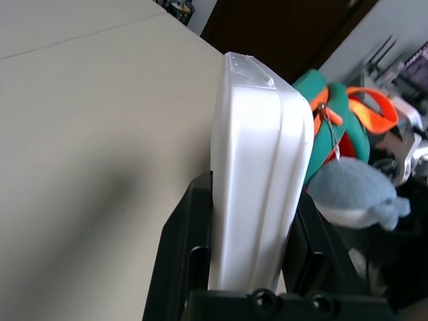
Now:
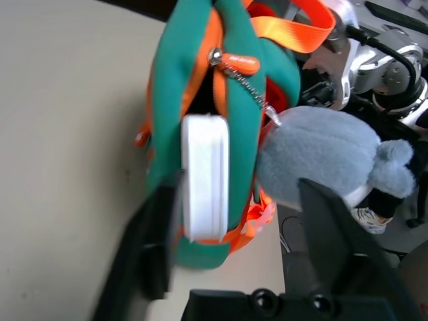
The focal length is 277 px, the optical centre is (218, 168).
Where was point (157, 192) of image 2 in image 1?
on the gripper
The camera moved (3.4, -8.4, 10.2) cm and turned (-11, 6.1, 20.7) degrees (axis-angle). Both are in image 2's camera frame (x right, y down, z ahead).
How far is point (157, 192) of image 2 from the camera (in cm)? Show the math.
Same point in image 1: it moves with the camera, so can't triangulate
Depth by eye ≈ 10.6 cm
